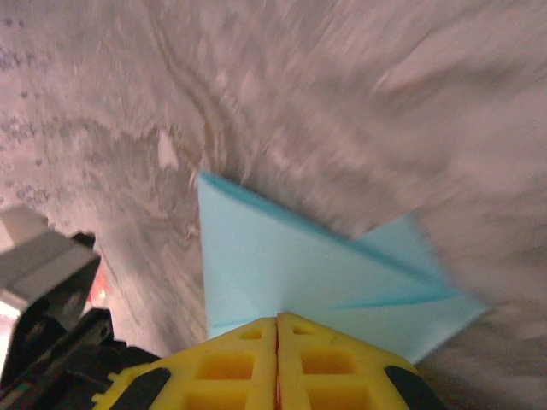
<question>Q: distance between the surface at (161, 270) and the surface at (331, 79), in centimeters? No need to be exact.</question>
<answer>15 centimeters</answer>
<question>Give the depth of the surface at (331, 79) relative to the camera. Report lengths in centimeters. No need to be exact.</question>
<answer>7 centimeters</answer>
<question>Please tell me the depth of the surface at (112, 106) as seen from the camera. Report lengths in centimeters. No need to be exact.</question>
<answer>20 centimeters</answer>
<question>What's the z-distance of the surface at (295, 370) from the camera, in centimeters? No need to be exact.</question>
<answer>6 centimeters</answer>
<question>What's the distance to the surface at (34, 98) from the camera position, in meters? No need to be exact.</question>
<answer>0.55 meters</answer>
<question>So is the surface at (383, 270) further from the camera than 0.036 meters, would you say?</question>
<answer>Yes</answer>
